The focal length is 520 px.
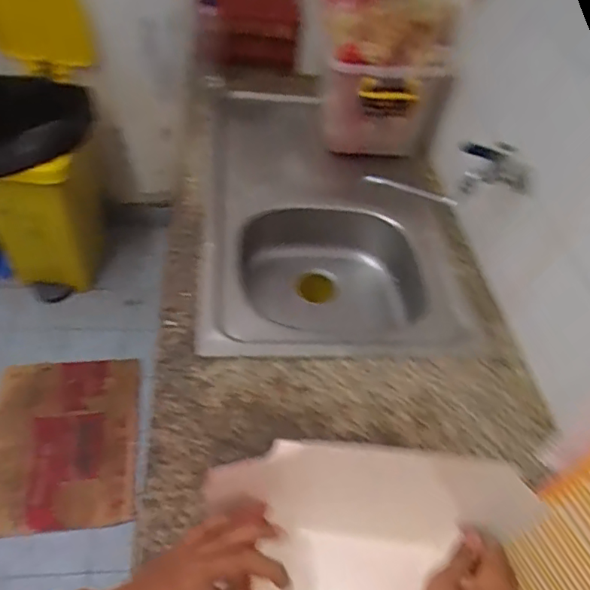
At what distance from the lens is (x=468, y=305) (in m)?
1.174

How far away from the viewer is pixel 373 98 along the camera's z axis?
1228 millimetres

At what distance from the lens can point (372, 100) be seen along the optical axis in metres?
1.234

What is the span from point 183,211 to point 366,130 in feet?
1.654

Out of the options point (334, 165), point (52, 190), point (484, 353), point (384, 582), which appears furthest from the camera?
point (52, 190)

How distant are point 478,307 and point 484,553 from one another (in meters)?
0.790

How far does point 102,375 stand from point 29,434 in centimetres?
31.6

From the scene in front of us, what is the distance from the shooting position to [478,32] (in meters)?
1.152

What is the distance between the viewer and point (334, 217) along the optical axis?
1199mm

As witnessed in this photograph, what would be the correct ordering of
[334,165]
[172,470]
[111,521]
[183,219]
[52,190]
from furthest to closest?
[52,190], [111,521], [334,165], [183,219], [172,470]

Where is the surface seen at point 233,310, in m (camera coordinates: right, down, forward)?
(-0.117, 0.029, 1.001)

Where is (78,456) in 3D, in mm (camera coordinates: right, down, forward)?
(-649, 484, 1572)

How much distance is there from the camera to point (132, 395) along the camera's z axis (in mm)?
1848

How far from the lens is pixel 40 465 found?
60.45 inches

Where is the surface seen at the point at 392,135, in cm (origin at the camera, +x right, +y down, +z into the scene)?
(24.3, -39.7, 130.6)

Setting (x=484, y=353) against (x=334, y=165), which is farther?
(x=334, y=165)

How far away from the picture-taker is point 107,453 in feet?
5.244

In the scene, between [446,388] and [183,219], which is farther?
[183,219]

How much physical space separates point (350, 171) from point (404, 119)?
0.179 meters

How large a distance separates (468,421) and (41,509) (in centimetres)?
126.0

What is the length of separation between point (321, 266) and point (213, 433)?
55.6cm

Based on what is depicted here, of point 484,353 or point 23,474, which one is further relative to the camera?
point 23,474

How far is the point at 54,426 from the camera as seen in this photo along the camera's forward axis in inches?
62.92
